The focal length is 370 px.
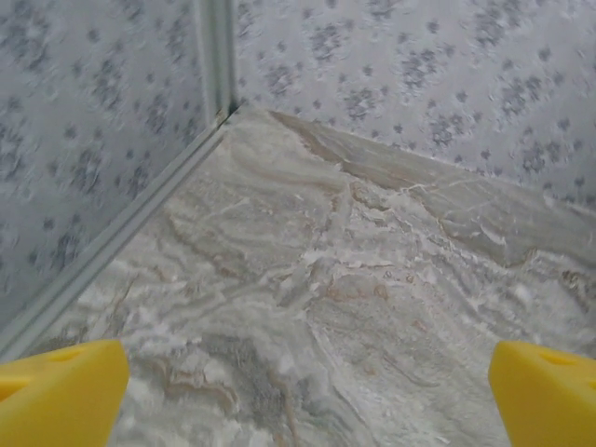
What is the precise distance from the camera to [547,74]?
15.03 inches

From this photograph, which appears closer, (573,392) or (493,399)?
(573,392)

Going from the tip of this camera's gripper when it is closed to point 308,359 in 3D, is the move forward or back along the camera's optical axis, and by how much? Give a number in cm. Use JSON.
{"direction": "forward", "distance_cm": 19.5}

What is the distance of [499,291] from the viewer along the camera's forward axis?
0.348 m

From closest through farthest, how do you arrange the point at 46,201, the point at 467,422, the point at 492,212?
the point at 467,422 < the point at 46,201 < the point at 492,212

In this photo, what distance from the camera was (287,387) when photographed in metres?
0.273

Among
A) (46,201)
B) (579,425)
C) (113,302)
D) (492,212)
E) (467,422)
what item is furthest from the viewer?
(492,212)

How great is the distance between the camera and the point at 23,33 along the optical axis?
26.0 cm

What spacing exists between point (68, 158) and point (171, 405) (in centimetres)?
23.7

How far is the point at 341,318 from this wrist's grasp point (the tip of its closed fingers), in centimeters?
22.8

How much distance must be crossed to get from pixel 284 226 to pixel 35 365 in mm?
304

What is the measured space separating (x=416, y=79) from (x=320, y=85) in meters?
0.123

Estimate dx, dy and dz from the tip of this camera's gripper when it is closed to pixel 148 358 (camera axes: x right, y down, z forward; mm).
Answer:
(-119, 67, 184)

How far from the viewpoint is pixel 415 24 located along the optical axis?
39.4 cm

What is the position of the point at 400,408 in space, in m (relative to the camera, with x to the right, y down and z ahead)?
(0.073, 0.138, 0.271)

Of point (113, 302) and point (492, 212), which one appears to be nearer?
point (113, 302)

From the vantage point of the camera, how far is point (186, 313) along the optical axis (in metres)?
0.304

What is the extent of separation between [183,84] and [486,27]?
35.2 cm

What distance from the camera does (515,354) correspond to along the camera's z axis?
8.3 cm

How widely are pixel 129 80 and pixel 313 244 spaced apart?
0.252 meters

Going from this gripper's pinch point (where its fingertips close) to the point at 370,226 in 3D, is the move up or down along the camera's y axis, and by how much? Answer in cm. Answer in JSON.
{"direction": "up", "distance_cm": 3.2}

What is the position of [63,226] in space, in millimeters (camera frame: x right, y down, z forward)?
(-233, 3, 353)

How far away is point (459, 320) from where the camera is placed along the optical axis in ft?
1.059

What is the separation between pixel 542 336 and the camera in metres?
0.320

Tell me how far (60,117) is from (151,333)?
0.200m

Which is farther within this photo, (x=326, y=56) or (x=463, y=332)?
(x=326, y=56)

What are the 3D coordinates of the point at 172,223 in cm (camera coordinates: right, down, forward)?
(-12.9, 0.0, 36.4)
